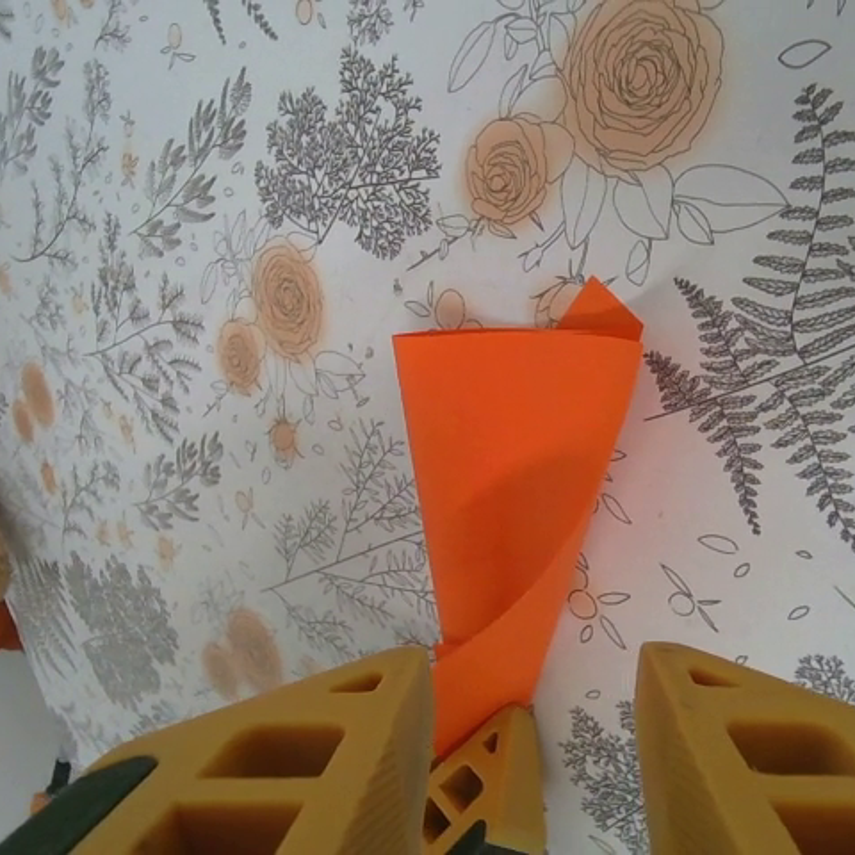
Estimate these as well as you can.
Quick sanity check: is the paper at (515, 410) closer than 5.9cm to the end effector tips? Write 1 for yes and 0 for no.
0
